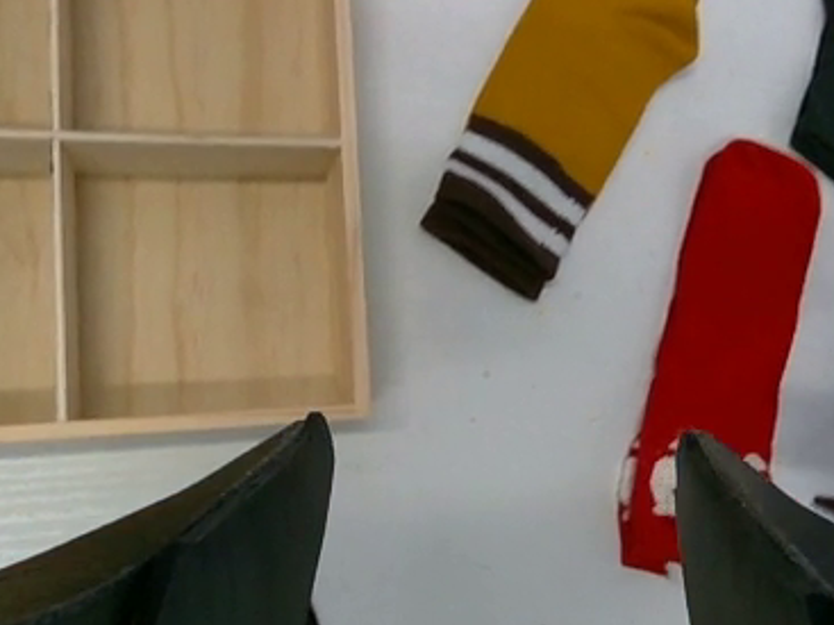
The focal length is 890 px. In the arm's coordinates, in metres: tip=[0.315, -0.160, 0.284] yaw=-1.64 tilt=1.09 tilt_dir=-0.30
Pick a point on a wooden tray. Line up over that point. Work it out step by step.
Wooden tray: at (89, 180)
Where the gripper would land: (284, 464)
Gap right in the picture: about -0.088 m
Gap up in the picture: about 0.117 m
Picture right, in the arm's axes = (cos(yaw), sin(yaw)) = (cos(-1.64), sin(-1.64)) = (-0.069, -0.998)
Picture up, in the arm's axes = (-sin(yaw), cos(yaw)) = (0.998, -0.069)
Move = gap right * picture right + gap up * picture up = -0.088 * (-0.069, -0.998) + 0.117 * (0.998, -0.069) = (0.123, 0.080) m
Target = tip + move = (0.315, -0.160) + (0.123, 0.080) = (0.438, -0.080) m
Length of the move = sqrt(0.123^2 + 0.080^2) = 0.147 m
Lined up before moving (within 0.02 m)? 0.147 >= 0.02, so no
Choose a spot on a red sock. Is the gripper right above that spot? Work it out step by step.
Red sock: at (726, 346)
Where the gripper would land: (284, 464)
Gap right in the picture: about 0.228 m
Gap up in the picture: about 0.068 m
Picture right, in the arm's axes = (cos(yaw), sin(yaw)) = (cos(-1.64), sin(-1.64)) = (-0.069, -0.998)
Picture up, in the arm's axes = (-sin(yaw), cos(yaw)) = (0.998, -0.069)
Move = gap right * picture right + gap up * picture up = 0.228 * (-0.069, -0.998) + 0.068 * (0.998, -0.069) = (0.052, -0.232) m
Target = tip + move = (0.315, -0.160) + (0.052, -0.232) = (0.367, -0.392) m
Length of the move = sqrt(0.052^2 + (-0.232)^2) = 0.238 m
Lined up (within 0.02 m)? 0.238 >= 0.02, so no
